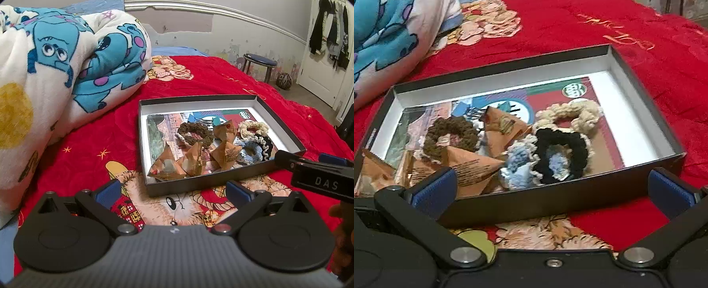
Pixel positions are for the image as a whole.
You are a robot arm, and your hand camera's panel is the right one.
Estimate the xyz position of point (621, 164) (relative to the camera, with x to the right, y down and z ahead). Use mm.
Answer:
(83, 20, 265)

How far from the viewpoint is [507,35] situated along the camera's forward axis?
0.543m

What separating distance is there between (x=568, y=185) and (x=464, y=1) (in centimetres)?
79.2

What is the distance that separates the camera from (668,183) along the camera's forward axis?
0.344 ft

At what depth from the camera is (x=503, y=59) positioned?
1.554 ft

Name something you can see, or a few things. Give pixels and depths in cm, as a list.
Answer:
- black scrunchie (555, 143): 26.3 cm
- box (647, 103): 28.1 cm

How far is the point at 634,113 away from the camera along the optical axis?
321mm

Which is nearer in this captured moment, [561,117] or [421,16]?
[561,117]

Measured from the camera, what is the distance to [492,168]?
0.257 meters

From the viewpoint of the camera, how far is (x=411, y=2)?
0.425 metres

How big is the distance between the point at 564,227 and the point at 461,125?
0.164m

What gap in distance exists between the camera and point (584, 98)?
1.141 feet

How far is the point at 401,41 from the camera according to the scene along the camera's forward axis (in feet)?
1.416

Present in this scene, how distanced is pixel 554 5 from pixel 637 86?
429mm

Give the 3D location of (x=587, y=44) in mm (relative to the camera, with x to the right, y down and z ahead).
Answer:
(92, -162, 456)

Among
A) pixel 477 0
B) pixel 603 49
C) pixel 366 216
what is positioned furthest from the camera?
pixel 477 0

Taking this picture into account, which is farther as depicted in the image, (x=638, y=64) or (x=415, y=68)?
(x=415, y=68)

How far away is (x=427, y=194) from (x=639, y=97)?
0.859ft
